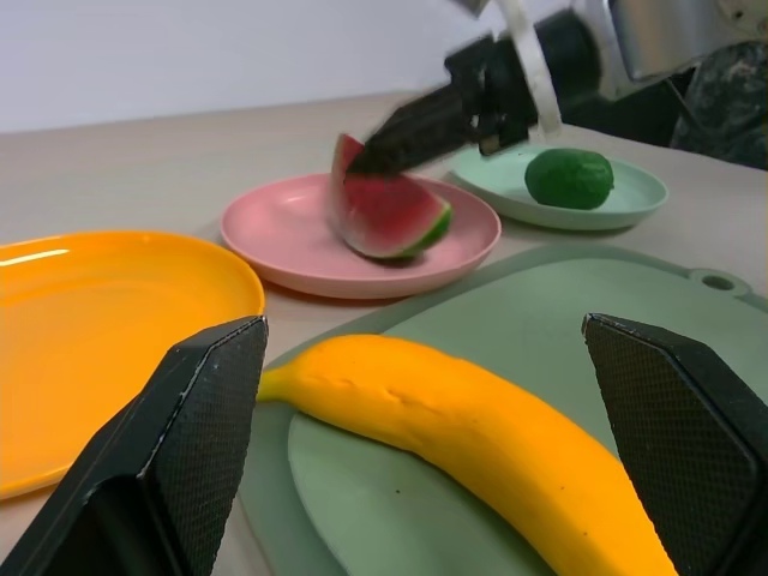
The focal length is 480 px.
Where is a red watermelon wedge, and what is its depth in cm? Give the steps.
Pixel: (384, 215)
Opposite edges: (330, 178), (431, 245)
Apparent span = sqrt((431 - 330)^2 + (245 - 178)^2) = 121 px
True span: about 8.2 cm
Depth = focal length * true span / apparent span = 480 * 8.2 / 121 = 32.5 cm
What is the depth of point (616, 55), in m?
0.230
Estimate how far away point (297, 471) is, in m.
0.171
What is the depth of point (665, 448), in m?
0.074
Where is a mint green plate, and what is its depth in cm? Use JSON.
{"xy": [624, 198], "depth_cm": 45.0}
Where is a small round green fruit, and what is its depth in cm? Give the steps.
Pixel: (570, 177)
Opposite edges: (524, 175), (613, 182)
Apparent span = sqrt((613 - 524)^2 + (182 - 175)^2) = 89 px
True span: about 7.2 cm
Depth = focal length * true span / apparent span = 480 * 7.2 / 89 = 38.8 cm
